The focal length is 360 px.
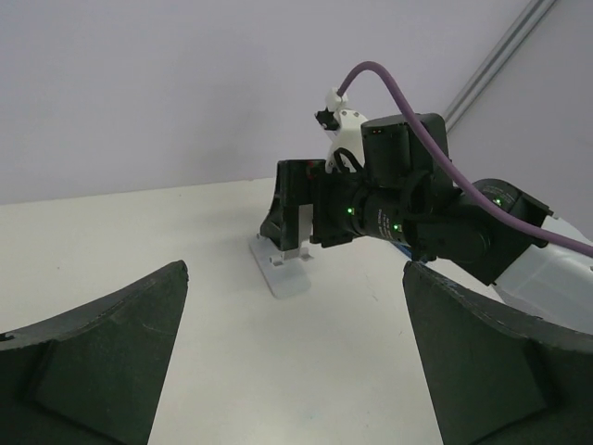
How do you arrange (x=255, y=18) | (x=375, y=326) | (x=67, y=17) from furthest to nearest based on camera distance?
(x=375, y=326) > (x=255, y=18) > (x=67, y=17)

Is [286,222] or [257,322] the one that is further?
[257,322]

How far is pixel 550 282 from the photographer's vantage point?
26.6cm

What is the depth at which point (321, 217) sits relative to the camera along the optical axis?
40.3 centimetres

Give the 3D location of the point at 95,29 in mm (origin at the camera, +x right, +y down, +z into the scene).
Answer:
(-207, -203, 366)

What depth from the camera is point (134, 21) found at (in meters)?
0.376

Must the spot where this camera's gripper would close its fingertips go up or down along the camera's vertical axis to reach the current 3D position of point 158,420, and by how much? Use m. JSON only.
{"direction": "down", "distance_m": 0.192}

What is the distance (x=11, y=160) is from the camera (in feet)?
1.425

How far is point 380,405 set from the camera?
495mm

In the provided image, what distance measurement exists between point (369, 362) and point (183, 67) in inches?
18.52

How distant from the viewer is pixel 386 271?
65.7 cm

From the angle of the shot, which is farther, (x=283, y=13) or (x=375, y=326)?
(x=375, y=326)

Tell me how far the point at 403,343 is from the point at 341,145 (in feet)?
1.130

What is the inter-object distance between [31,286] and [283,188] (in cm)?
32.3

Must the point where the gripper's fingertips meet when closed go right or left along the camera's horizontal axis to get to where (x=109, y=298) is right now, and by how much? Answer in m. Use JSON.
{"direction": "left", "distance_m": 0.053}

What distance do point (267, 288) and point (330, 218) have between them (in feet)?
0.624

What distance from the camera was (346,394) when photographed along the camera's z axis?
487mm

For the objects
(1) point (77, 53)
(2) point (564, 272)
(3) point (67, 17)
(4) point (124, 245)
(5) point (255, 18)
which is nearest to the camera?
(2) point (564, 272)

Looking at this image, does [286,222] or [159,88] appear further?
[159,88]

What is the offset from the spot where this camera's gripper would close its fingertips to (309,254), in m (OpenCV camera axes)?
(0.019, 0.026, 0.449)

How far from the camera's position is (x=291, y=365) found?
0.484 metres

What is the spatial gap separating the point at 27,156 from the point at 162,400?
33.5cm

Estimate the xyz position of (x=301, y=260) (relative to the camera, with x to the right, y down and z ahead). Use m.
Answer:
(0.004, 0.052, 0.603)

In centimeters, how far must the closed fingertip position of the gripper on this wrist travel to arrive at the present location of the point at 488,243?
19.2

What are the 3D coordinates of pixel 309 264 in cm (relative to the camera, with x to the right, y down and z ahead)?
(1.8, 6.0, 60.1)

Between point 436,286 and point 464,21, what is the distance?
64.6 cm

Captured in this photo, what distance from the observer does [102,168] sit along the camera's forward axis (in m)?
0.503
